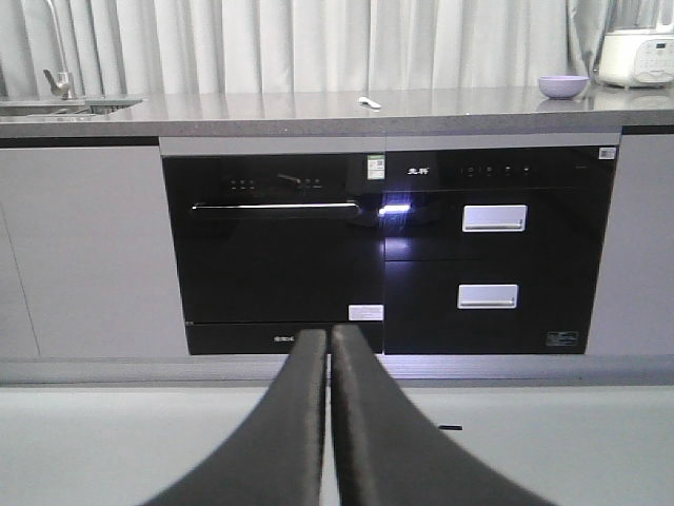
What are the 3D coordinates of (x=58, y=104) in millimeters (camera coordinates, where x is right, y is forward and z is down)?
(-881, 1765, -423)

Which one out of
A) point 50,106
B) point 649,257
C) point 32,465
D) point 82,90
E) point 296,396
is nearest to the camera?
point 296,396

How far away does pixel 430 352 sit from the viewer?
1567 mm

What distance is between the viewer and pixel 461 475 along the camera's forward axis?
0.216 feet

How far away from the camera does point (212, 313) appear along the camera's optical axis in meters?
1.525

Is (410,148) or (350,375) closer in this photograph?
(350,375)

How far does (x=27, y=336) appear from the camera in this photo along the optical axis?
5.144 feet

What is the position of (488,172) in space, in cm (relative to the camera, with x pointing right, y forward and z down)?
(42.4, 135.7, -15.3)

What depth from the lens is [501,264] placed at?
1.450m

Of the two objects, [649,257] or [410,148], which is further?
[649,257]

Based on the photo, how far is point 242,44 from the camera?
1.856 m

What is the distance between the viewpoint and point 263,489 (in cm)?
6.2

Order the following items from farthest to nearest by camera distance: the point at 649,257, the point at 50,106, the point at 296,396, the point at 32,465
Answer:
the point at 50,106, the point at 649,257, the point at 32,465, the point at 296,396

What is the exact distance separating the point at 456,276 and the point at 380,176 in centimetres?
36.3

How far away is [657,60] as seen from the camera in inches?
63.94

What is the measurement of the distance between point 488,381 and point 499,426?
7.34 inches

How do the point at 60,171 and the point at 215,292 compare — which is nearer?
the point at 60,171

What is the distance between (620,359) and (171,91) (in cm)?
173.2

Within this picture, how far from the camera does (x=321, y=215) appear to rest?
139.6 centimetres

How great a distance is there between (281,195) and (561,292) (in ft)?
2.704

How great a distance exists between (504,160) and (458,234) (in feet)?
0.742

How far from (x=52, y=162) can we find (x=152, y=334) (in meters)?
0.552

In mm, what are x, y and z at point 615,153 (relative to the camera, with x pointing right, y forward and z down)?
(733, 1330, -197)
